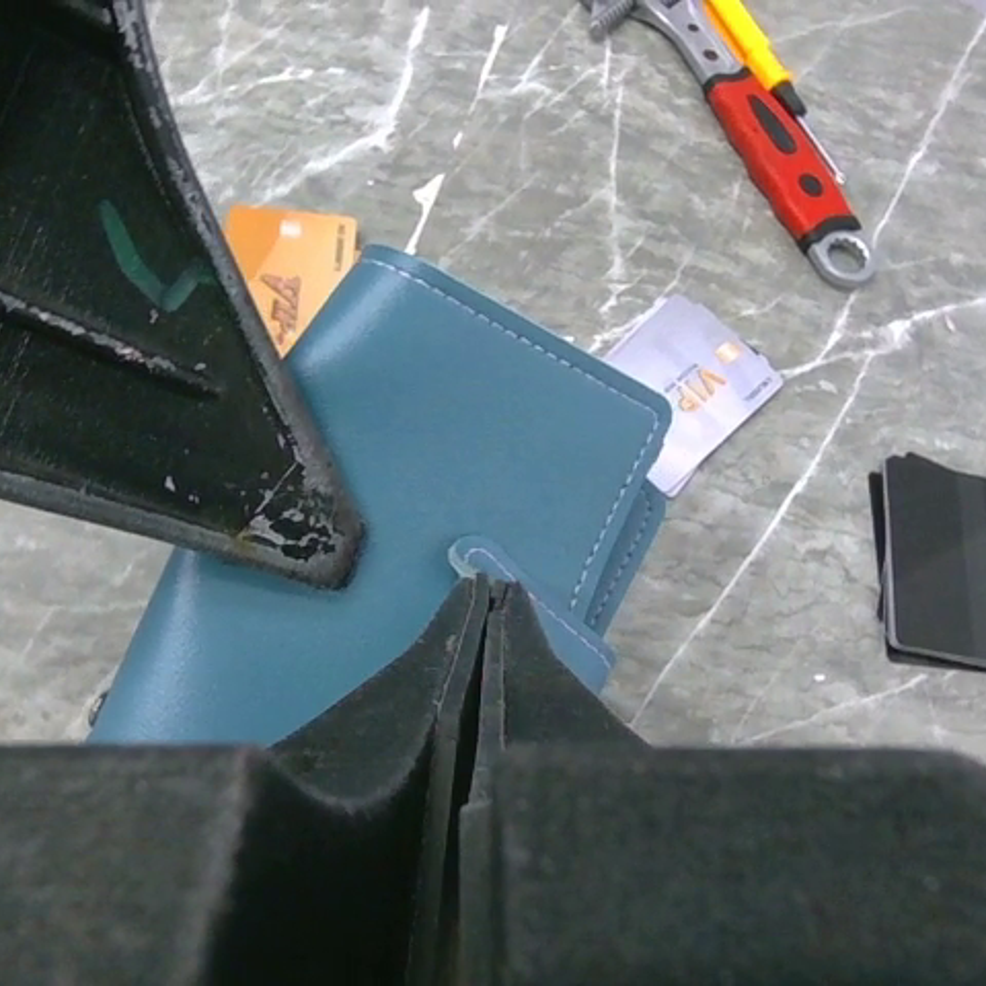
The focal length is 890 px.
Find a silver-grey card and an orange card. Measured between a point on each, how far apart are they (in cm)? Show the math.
Silver-grey card: pixel (705, 381), depth ~ 39.2 cm
Orange card: pixel (294, 266), depth ~ 37.4 cm
Gap in the image plane ~ 18.2 cm
Depth gap = 39.2 - 37.4 = 1.8 cm
Total distance = sqrt(gap in the image plane**2 + depth gap**2) = sqrt(18.2**2 + 1.8**2) = 18.3 cm
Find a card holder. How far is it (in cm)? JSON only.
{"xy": [461, 432], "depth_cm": 15.0}
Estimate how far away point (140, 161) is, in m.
0.12
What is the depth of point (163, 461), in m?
0.13
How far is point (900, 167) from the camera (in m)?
0.48
